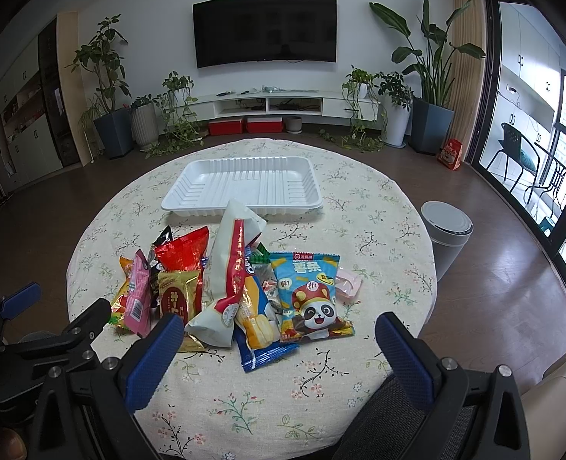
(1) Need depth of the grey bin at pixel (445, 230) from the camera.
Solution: 63.3 cm or so.
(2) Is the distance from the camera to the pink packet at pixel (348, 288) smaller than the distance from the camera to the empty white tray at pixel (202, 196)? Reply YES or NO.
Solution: YES
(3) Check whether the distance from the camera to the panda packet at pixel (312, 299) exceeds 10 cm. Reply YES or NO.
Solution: YES
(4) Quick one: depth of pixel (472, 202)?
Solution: Its depth is about 140.7 cm.
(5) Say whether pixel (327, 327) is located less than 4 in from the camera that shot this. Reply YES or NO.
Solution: NO
